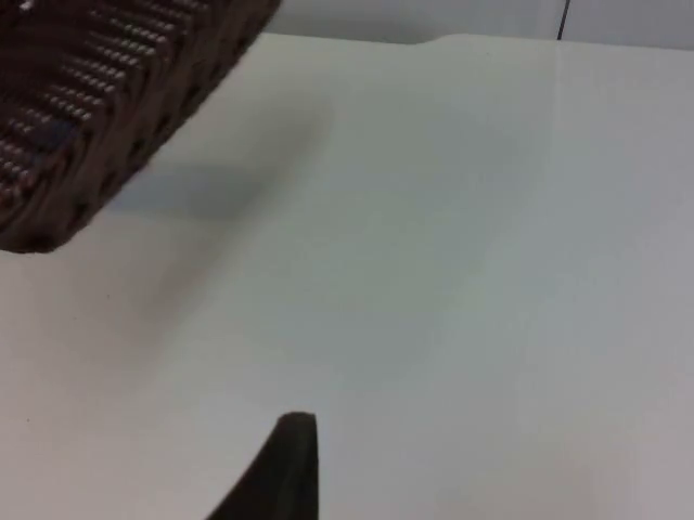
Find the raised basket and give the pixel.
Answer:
(99, 98)

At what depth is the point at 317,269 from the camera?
50.6 centimetres

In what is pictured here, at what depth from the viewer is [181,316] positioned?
18.88 inches

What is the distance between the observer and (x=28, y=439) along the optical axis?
0.42 metres

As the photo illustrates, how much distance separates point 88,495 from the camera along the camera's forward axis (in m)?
0.40

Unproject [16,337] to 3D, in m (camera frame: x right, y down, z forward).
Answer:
(-0.232, 0.041, 0.472)

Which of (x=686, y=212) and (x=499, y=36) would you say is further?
(x=499, y=36)

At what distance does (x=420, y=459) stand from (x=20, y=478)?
0.24 m

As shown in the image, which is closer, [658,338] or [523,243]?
[658,338]

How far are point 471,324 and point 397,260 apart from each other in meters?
0.08

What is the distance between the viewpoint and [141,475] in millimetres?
402

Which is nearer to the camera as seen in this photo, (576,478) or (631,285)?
(576,478)

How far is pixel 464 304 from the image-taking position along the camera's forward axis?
48.0cm

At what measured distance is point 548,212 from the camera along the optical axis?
1.774ft

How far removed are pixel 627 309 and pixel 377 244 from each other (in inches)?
7.40

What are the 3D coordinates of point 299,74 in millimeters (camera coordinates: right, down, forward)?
(-47, -210, 680)

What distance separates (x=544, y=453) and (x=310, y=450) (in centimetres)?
34.0

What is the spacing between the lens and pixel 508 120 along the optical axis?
62.2cm
